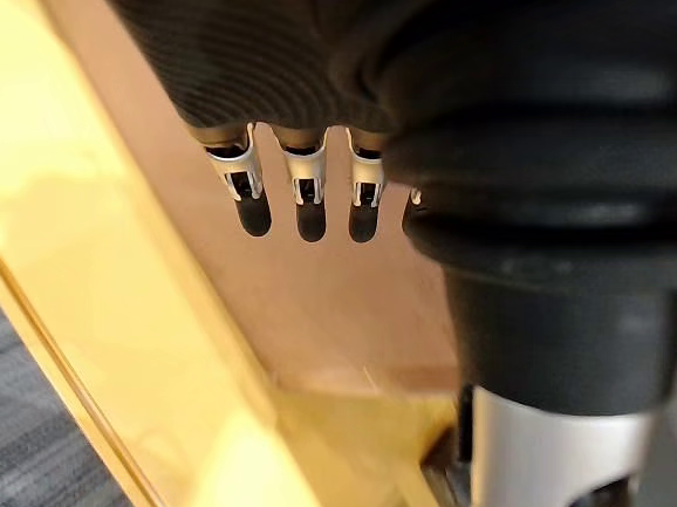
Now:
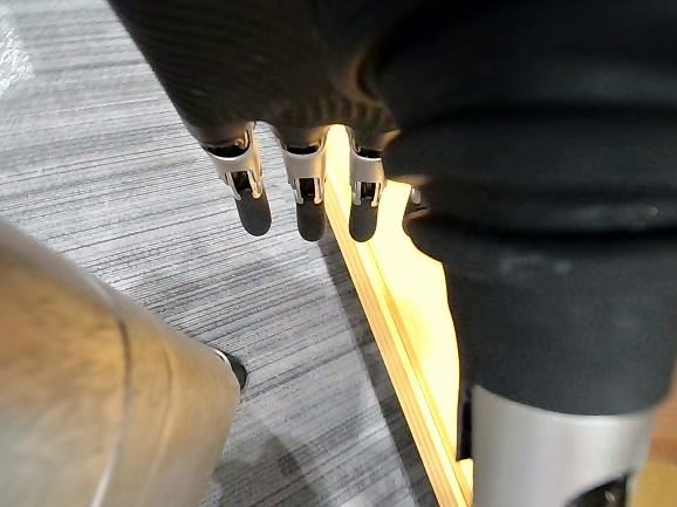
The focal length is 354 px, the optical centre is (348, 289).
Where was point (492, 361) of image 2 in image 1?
on the gripper
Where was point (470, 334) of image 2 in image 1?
on the gripper
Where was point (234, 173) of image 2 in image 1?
on the gripper
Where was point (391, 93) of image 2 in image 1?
on the gripper
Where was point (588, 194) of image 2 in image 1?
on the gripper
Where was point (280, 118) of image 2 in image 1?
on the gripper
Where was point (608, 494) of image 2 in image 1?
on the gripper
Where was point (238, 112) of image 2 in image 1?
on the gripper
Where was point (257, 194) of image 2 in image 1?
on the gripper
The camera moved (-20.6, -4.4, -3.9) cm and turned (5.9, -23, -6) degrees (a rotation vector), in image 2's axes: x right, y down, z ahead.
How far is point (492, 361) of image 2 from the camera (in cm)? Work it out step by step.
Same point in image 1: it moves with the camera, so can't triangulate
Estimated depth: about 6.0 cm
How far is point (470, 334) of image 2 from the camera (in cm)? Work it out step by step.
Same point in image 1: it moves with the camera, so can't triangulate
Estimated depth: about 6.3 cm
